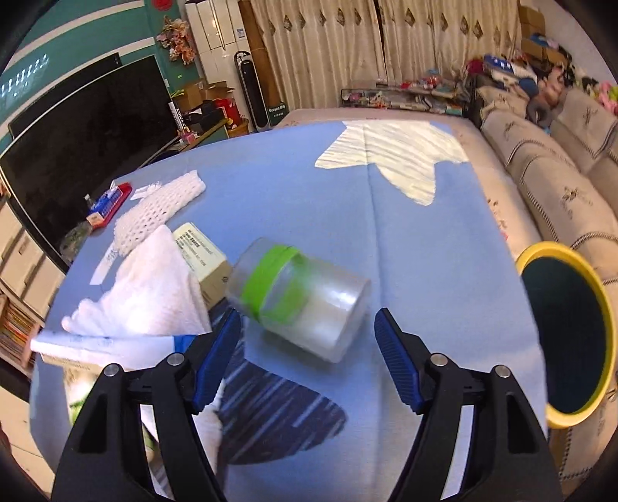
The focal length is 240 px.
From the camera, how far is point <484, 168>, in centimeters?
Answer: around 106.3 centimeters
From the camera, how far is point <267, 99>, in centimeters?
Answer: around 214.5 centimeters
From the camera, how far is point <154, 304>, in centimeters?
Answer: around 14.0 centimeters
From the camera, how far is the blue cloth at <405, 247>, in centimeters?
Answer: around 17.7 centimeters
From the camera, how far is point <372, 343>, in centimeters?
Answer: around 13.5 centimeters
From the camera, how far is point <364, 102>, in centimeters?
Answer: around 193.8 centimeters
